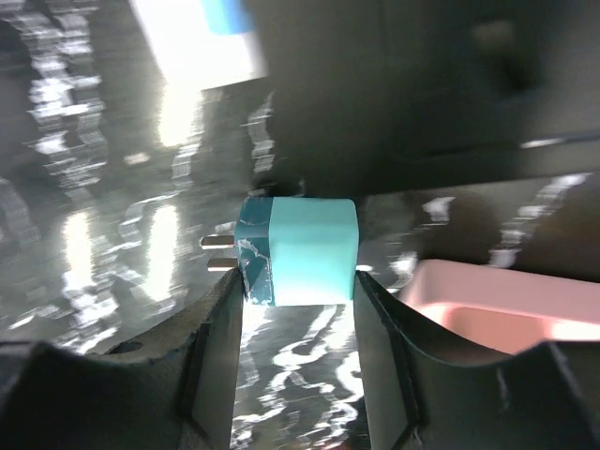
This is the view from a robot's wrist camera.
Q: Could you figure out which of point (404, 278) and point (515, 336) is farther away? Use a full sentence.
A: Out of point (404, 278) and point (515, 336), the one further from the camera is point (404, 278).
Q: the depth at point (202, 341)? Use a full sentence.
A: The distance from the camera to point (202, 341) is 3.3 inches.
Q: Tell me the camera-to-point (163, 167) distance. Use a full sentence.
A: Point (163, 167) lies at roughly 6.0 inches from the camera.
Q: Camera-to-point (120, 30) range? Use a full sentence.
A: Point (120, 30) has a depth from the camera of 4.7 inches.
